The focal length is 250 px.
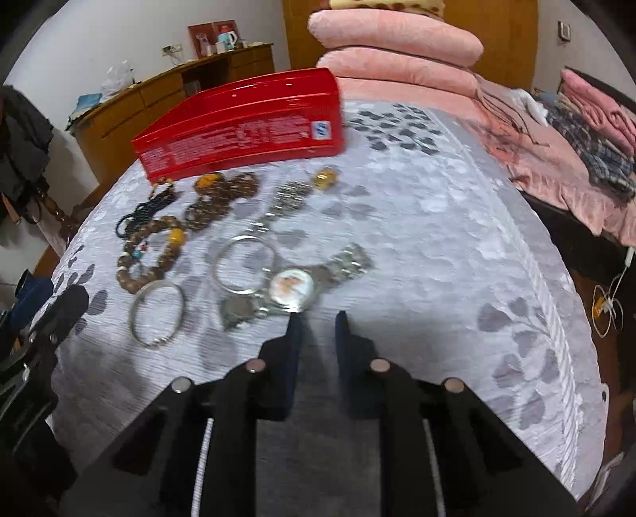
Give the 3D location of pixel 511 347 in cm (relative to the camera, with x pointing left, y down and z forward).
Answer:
(-10.9, 4.9, 10.1)

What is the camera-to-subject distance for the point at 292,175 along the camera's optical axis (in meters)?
0.22

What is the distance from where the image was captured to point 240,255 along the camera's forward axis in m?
0.16

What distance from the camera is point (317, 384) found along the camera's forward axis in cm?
10.7

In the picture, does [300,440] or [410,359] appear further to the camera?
[410,359]

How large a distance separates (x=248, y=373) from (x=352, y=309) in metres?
0.07

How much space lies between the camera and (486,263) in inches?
5.48

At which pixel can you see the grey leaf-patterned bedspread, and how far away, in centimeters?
[437,247], 15.2 centimeters

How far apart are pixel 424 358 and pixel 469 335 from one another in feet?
0.10

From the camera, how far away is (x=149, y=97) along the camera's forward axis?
102.2 centimetres

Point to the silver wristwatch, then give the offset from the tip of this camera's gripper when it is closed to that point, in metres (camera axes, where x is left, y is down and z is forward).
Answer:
(292,288), offset (0.016, -0.021, 0.006)

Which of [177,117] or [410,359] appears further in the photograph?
[177,117]

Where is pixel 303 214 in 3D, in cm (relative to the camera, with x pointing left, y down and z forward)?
(1.2, -3.5, 18.1)

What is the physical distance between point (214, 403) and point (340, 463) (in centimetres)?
6.4

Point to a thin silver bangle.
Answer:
[157,314]

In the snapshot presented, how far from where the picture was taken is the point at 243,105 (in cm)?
18.5

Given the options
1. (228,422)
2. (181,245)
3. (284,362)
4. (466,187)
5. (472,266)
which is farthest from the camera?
(466,187)

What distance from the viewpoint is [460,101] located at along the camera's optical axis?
1.938 ft

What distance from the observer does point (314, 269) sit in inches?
5.81

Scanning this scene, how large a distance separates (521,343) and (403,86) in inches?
34.63
